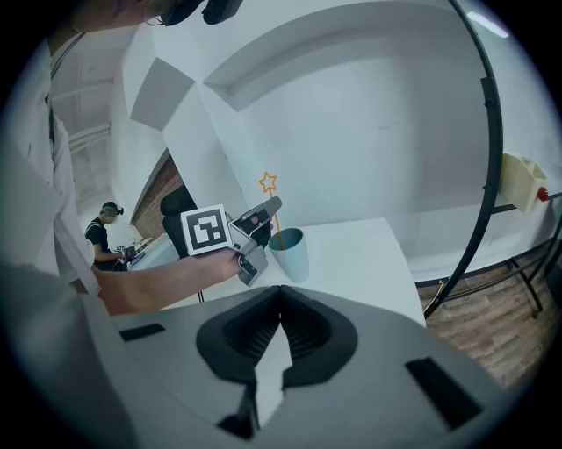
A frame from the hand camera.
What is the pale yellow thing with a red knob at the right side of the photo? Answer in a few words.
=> A box with a red button
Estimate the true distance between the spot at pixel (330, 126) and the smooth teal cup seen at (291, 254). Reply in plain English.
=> 507 millimeters
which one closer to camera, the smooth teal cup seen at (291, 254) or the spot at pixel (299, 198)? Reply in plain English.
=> It's the smooth teal cup seen at (291, 254).
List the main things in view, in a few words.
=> Cup, star-topped stick, white table, grippers, square marker, people, emergency-stop box
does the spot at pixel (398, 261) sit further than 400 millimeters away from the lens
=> no
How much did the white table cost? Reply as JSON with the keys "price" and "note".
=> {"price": null, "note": "The photo can't show what the table cost."}
